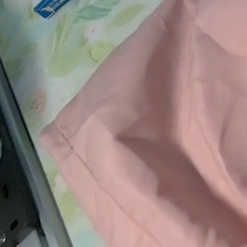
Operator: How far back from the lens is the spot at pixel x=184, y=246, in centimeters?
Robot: 14.4 cm.
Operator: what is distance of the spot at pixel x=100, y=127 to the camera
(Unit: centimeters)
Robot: 19.8 cm.
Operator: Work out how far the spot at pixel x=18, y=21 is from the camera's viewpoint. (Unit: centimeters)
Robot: 44.6 cm.
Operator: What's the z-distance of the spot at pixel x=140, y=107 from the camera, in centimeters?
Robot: 19.8 cm.
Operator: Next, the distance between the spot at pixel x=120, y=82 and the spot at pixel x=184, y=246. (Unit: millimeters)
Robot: 106 mm.
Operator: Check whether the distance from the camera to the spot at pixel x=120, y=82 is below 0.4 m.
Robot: Yes.
